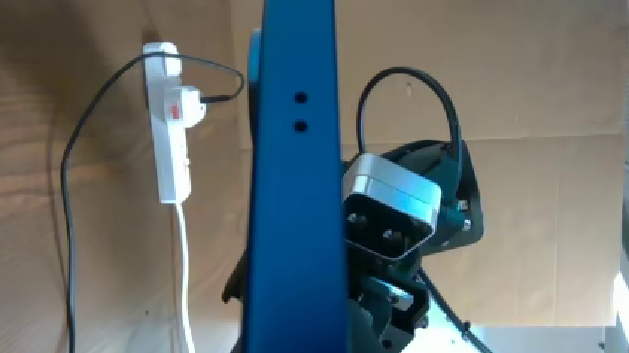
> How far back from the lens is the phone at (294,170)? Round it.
about 3 inches
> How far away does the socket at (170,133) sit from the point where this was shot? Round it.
about 24 inches
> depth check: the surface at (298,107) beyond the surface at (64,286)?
no
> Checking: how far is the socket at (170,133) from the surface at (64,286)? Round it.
about 9 inches
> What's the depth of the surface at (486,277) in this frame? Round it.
about 40 inches
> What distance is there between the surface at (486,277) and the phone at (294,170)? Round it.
about 41 inches
